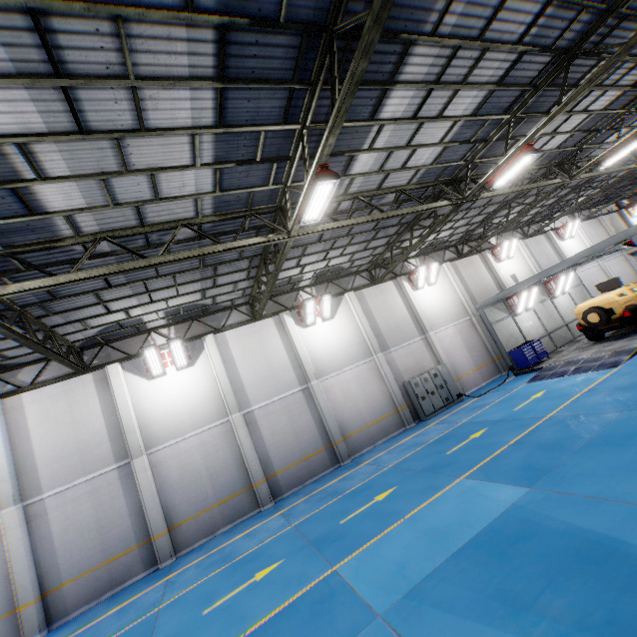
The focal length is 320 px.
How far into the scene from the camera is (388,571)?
237 inches

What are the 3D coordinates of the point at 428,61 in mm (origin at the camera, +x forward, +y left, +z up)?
(7110, -2454, 5721)

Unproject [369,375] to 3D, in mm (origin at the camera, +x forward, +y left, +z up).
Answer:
(17188, -2764, -3088)

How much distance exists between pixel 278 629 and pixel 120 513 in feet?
30.9

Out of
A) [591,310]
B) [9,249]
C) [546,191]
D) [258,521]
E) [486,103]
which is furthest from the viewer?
[546,191]

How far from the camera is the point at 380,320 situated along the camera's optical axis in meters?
18.6

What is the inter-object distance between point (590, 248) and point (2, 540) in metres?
24.5

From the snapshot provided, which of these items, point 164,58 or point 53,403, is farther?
point 53,403

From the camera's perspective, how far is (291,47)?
18.5 feet

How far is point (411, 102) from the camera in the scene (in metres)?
8.06

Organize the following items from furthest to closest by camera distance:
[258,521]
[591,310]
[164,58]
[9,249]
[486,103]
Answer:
[591,310], [258,521], [486,103], [9,249], [164,58]

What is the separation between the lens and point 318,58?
19.7 feet

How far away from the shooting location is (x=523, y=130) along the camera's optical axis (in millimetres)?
11665

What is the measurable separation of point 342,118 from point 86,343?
13.5 meters

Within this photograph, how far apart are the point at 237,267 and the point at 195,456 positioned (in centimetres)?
813

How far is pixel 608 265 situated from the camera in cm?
2777

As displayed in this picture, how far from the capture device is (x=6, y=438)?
1166cm

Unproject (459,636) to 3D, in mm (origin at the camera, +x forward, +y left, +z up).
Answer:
(4133, -1827, -4113)

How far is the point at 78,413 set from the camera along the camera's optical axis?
41.7 feet

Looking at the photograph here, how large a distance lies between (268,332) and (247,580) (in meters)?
10.1

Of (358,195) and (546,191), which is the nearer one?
(358,195)

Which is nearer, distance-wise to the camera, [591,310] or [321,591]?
[321,591]

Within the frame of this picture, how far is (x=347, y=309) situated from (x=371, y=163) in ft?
30.9
